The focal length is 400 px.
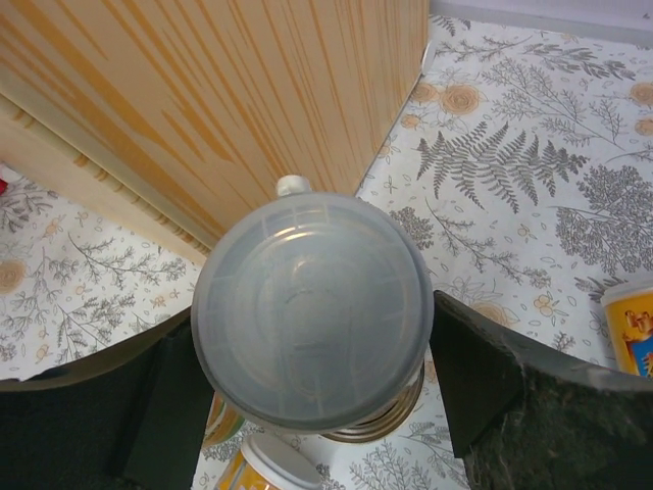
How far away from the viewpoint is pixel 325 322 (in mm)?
104

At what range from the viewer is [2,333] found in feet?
1.350

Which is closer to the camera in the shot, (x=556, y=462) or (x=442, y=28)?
(x=556, y=462)

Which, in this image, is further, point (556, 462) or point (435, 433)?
point (435, 433)

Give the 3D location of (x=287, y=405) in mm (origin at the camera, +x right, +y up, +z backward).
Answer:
(-11, -39, -100)

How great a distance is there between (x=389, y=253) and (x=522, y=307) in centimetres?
27.2

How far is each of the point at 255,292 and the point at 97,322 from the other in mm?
365

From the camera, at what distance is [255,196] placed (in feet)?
0.781

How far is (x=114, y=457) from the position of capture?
74 millimetres

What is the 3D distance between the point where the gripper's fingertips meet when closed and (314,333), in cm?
4.6

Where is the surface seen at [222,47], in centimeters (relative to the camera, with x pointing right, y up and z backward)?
(-4.6, 8.7, -17.0)

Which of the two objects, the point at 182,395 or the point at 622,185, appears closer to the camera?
the point at 182,395

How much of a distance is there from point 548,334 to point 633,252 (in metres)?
0.104

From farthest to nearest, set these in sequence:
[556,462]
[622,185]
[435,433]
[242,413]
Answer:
1. [622,185]
2. [435,433]
3. [242,413]
4. [556,462]

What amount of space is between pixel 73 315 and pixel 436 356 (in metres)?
0.402

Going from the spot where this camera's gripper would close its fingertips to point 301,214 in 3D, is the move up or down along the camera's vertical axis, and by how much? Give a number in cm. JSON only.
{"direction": "up", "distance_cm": 2.8}

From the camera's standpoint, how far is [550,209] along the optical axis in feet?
1.179

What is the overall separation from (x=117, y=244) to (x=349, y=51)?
0.316 m

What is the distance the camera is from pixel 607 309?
29.1 centimetres

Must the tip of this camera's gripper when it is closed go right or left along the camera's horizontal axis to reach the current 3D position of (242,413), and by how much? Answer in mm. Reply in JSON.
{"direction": "left", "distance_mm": 22}

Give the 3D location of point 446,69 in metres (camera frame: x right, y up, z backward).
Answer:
(0.128, 0.198, -0.437)

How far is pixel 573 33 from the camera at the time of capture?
16.79 inches

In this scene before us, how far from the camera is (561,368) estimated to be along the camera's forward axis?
7.6 cm

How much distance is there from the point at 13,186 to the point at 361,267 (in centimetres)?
55.4

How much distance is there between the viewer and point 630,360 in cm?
27.0

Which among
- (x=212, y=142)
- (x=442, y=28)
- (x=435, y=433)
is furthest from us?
(x=442, y=28)

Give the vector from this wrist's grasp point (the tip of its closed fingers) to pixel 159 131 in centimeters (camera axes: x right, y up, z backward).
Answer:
(-6.7, 6.6, -0.9)
